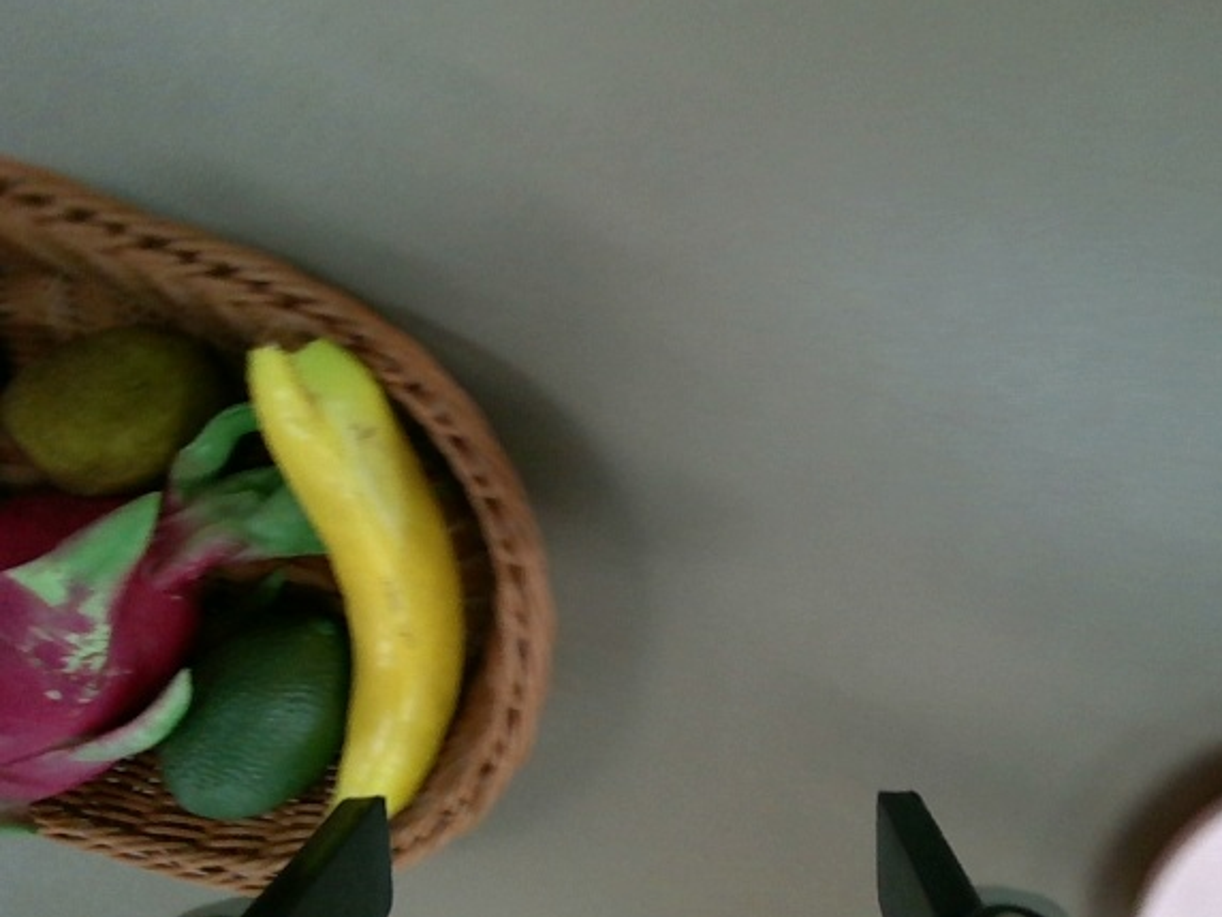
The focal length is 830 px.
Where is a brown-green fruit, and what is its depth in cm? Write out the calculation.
Pixel: (101, 413)
Endpoints: (42, 472), (178, 336)
Apparent span = √((178 − 42)² + (472 − 336)²) = 192 px
Actual span ≈ 6.5 cm
Distance = focal length × actual span / apparent span = 830 × 6.5 / 192 = 28.1 cm
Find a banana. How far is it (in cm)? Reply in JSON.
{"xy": [338, 445], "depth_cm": 25.7}
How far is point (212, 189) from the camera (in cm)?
31.9
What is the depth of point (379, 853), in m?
0.145
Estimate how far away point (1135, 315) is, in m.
0.314
